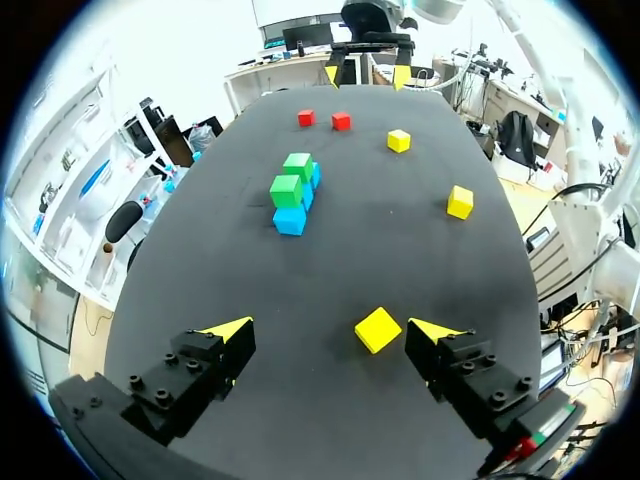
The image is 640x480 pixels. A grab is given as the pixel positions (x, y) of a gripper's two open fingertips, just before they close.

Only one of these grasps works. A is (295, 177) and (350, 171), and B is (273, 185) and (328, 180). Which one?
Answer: B

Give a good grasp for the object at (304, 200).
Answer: [[260, 213], [322, 192]]

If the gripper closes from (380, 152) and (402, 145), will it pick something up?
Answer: No

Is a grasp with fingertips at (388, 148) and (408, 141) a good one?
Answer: Yes

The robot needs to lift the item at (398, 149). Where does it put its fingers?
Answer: [[391, 154], [414, 141]]

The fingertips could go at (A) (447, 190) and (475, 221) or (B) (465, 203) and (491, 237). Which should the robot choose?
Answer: A

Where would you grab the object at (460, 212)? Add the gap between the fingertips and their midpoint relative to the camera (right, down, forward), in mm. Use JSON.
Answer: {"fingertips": [[441, 200], [473, 212]], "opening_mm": 53, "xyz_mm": [183, -54, 256]}

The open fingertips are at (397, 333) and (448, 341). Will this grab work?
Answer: No

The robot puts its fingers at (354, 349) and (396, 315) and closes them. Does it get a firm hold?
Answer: Yes

